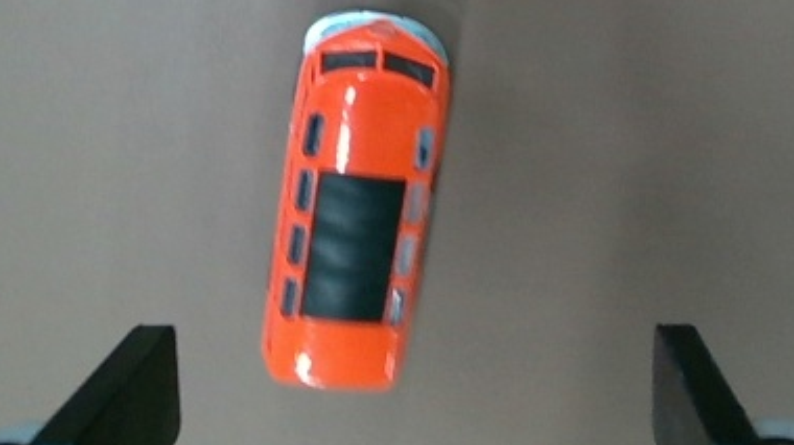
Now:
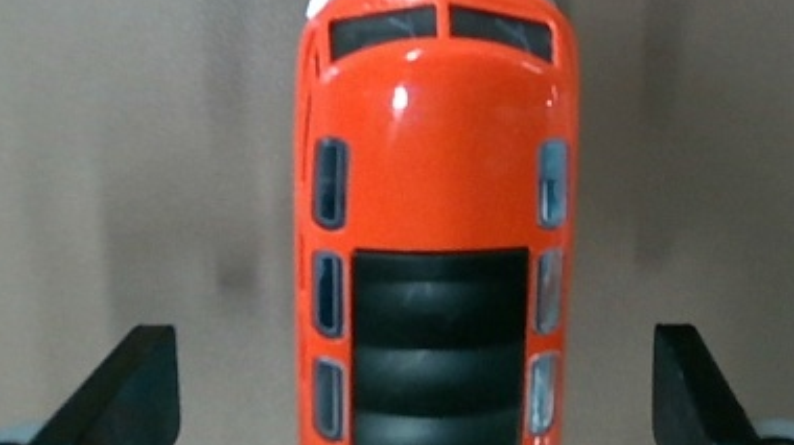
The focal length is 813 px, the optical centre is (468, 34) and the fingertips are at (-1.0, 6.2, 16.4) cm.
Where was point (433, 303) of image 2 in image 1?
[356, 201]
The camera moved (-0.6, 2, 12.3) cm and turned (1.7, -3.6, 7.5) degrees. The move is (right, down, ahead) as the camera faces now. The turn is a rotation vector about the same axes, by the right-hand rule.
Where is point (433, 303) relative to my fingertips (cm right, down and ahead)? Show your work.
Same point in image 1: (356, 201)
Lens distortion: small
Without the rotation = (356, 201) rotated by (-1.7, 3.6, -7.5) degrees = (431, 235)
Shift in y = 235 - 303 = -68 px
Pixels from centre = 235 - 34 = 201 px
Depth = (focal length × move down - pixels from centre × move ahead) / shift = (813 × 2 - 201 × 12.3) / (-68) = (1626 - 2472.3) / (-68) = -846.3 / (-68) = 12.4 cm
Right of the camera = (x - centre x) × depth / focal length = (433 - 468) × 12.4 / 813 = -0.5 cm
Down from the camera = (y - centre y) × depth / focal length = (303 - 34) × 12.4 / 813 = 4.1 cm
From the fingertips = (right, down, depth) - fingertips = (-0.5, 4.1, 12.4) - (-1.0, 6.2, 16.4) = (0.5, -2.1, -4.0) cm
Would the fingertips close on that exact spot? no
